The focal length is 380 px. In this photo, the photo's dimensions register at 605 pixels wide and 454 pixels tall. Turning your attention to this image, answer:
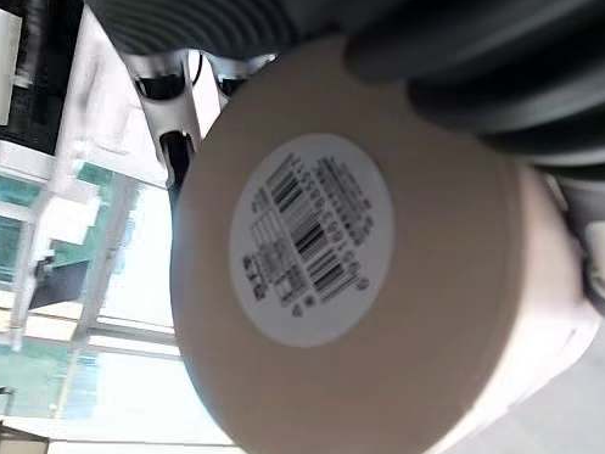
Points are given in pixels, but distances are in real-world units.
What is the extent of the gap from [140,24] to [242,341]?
8.3 centimetres

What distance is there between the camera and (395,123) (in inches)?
2.81

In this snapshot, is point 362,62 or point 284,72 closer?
point 362,62

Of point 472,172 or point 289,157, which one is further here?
point 289,157

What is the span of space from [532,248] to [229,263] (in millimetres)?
66

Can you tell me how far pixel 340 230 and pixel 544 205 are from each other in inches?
1.44

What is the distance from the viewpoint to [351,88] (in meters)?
0.079

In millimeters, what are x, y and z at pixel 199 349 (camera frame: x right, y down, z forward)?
(-27, 33, 99)

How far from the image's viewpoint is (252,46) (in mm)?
98

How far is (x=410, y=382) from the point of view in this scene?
66mm

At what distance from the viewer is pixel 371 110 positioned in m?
0.075

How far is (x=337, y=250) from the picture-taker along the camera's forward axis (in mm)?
77

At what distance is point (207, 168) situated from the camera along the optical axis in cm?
10.4

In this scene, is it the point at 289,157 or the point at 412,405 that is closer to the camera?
the point at 412,405

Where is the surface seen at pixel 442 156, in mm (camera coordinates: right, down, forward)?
(24, -12, 66)

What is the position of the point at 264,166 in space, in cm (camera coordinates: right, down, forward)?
(-0.9, -1.4, 9.1)

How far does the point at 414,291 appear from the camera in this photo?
0.066 m

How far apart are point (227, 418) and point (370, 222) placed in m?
0.060

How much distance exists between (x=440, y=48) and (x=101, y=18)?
90 mm

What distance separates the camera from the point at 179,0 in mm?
88
